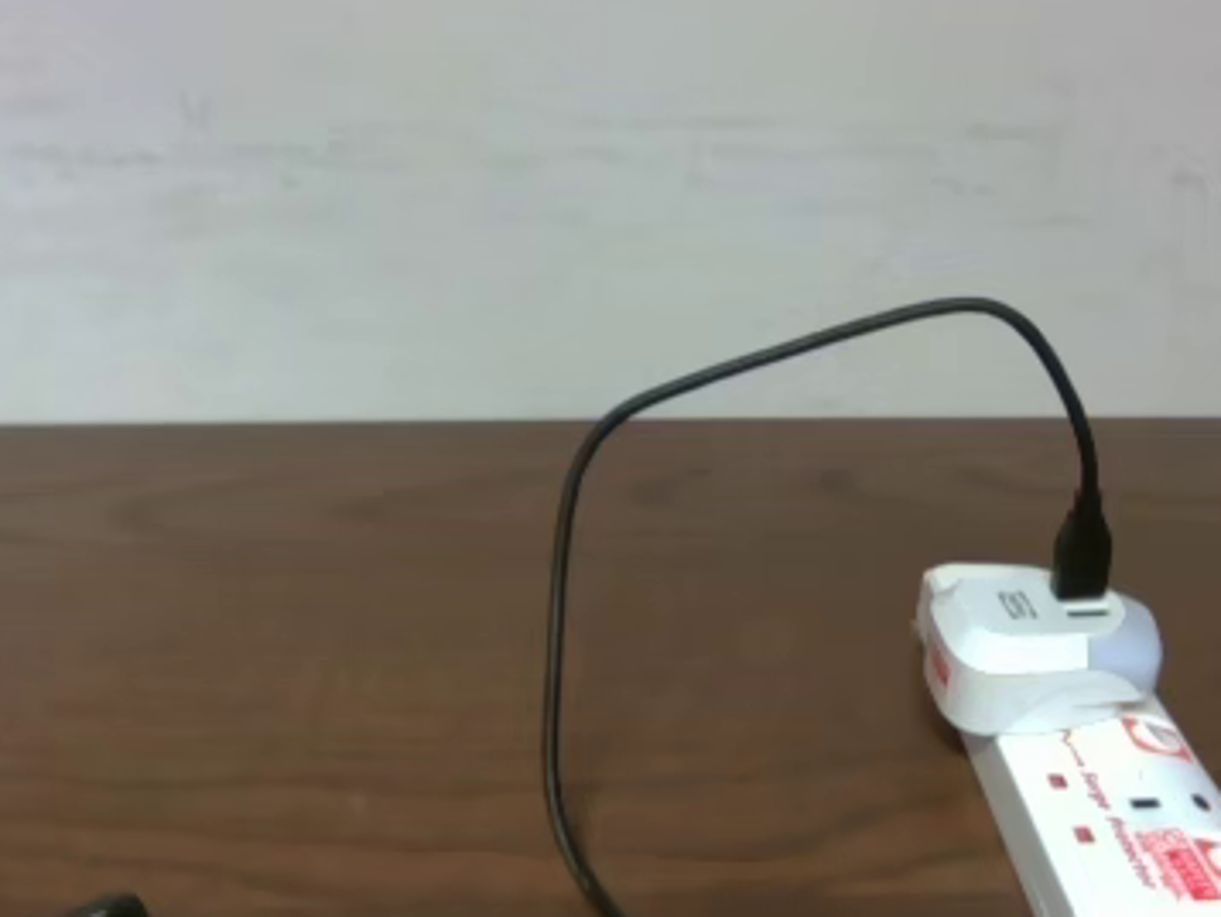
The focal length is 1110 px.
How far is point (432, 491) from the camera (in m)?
0.527
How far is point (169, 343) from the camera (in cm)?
58.7
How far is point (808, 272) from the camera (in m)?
0.588
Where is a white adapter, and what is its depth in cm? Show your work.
Position in the image: (1034, 658)
Opposite edges: (925, 650), (1157, 650)
Span in the image = 1157 − 925 = 232 px
Actual span ≈ 7.1 cm
Distance from the camera = focal length × actual span ÷ span in the image = 1110 × 7.1 ÷ 232 = 34.0 cm
